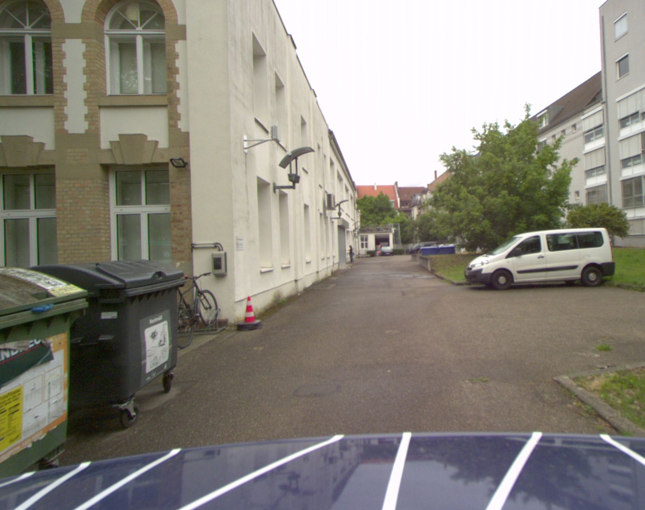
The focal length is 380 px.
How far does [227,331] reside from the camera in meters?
8.13

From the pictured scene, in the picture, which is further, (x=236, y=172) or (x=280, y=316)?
(x=280, y=316)

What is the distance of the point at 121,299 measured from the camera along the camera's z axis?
3.73m

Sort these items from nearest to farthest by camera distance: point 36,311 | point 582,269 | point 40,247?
1. point 36,311
2. point 40,247
3. point 582,269

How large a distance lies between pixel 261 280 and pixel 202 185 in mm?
2739

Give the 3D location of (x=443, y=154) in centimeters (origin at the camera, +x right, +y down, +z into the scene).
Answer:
(722, -590, 2149)

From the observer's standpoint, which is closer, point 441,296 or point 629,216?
point 441,296

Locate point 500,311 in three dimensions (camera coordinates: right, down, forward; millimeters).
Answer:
(4247, 1357, 8502)

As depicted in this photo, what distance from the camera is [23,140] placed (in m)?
8.80

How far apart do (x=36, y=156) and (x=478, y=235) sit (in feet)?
56.0

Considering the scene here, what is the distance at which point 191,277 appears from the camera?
8147 millimetres

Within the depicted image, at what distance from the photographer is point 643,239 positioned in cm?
2316

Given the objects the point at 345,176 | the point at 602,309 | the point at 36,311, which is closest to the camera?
the point at 36,311

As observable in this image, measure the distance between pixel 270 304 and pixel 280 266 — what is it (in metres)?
1.40

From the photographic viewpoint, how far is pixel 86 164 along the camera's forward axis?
337 inches

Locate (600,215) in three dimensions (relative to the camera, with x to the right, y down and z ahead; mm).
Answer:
(18237, -2534, 21854)

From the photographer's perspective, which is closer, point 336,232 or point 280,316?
point 280,316

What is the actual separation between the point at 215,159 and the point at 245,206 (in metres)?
1.21

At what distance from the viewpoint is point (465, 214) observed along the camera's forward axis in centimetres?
1880

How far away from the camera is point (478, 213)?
726 inches

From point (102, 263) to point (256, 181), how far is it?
11.2ft

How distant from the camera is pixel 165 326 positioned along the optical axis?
451cm

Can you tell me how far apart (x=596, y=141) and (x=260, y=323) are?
3238cm
